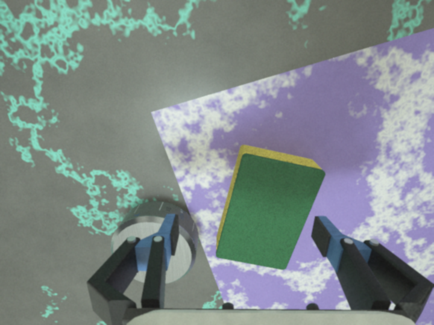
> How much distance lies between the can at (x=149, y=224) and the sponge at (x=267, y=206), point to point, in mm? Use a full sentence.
The distance of the can at (x=149, y=224) from the sponge at (x=267, y=206) is about 109 millimetres.
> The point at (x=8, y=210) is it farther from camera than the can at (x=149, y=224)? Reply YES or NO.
YES
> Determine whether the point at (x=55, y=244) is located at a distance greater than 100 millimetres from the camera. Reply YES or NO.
YES
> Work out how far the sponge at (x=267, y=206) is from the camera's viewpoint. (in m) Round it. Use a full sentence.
The sponge at (x=267, y=206) lies at roughly 0.22 metres from the camera.
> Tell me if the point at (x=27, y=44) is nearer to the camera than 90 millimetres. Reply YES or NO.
NO
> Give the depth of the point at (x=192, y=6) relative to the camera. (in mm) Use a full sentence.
From the viewpoint of this photo, the point at (x=192, y=6) is 189 millimetres away.
